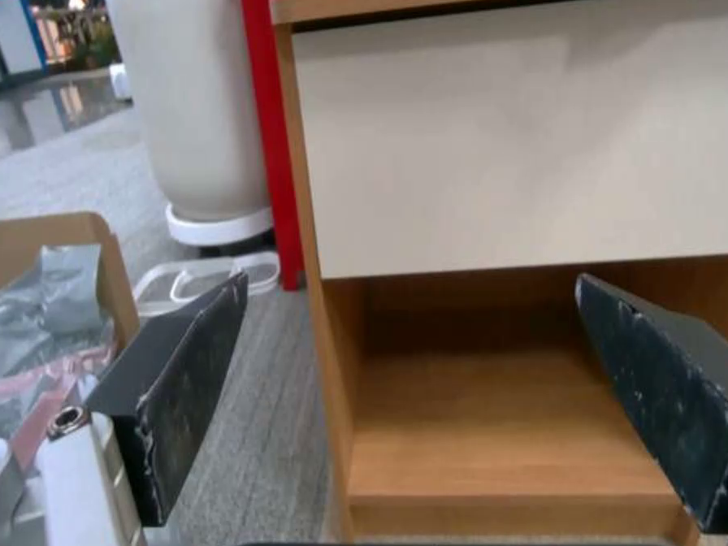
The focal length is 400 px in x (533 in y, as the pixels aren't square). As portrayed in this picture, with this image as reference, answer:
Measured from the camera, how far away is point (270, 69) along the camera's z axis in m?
0.734

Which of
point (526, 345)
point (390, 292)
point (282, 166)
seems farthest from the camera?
point (282, 166)

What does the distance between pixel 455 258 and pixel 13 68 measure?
6.365m

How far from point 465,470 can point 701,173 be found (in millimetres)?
301

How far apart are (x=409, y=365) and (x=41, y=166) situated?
229.6 cm

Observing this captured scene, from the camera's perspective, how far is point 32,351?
627mm

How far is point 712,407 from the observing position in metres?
0.073

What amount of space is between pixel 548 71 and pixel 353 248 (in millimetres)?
167

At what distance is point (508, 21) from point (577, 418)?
0.376m

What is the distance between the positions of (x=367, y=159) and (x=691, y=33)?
21.1 cm

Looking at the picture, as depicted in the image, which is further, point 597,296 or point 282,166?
point 282,166

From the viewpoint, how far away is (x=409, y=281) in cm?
65.5

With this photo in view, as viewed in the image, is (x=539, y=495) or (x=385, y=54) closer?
(x=385, y=54)

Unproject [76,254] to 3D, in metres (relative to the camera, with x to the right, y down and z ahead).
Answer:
(-0.463, -0.022, 0.651)

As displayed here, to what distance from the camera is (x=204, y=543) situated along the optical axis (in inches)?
19.10

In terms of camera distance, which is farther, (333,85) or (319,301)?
(319,301)

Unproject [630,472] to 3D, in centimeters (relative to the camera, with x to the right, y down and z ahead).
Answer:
(28.7, 16.1, 41.4)

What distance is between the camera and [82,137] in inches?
98.21

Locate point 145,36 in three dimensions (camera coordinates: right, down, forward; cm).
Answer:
(-42.9, -34.8, 79.1)

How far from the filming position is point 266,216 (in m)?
1.010

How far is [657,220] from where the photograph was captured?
28.5 cm

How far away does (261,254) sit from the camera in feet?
3.296

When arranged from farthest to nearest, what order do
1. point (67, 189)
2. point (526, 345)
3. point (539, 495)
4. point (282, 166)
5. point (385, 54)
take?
point (67, 189)
point (282, 166)
point (526, 345)
point (539, 495)
point (385, 54)
